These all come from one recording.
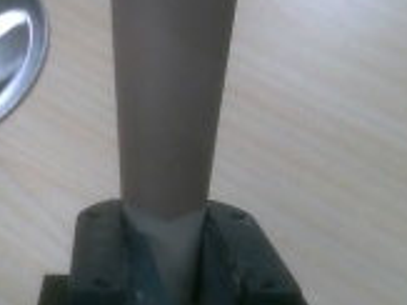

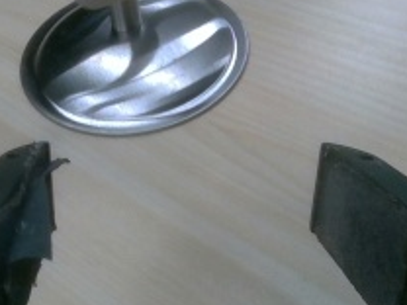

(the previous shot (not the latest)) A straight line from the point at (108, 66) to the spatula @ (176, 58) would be 23 cm long.
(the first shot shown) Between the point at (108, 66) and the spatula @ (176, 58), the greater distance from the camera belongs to the point at (108, 66).
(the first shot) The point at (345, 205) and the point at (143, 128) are 21 cm apart.
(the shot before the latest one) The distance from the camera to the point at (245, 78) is 30 cm.
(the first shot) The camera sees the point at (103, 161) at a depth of 26 cm.
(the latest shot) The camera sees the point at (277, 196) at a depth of 21 cm.
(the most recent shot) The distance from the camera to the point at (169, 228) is 20 cm.
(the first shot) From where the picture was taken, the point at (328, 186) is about 27 cm away.
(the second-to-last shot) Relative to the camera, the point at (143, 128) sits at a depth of 8 cm.
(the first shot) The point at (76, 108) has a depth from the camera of 27 cm.
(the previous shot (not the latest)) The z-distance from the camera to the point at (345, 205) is 27 cm.
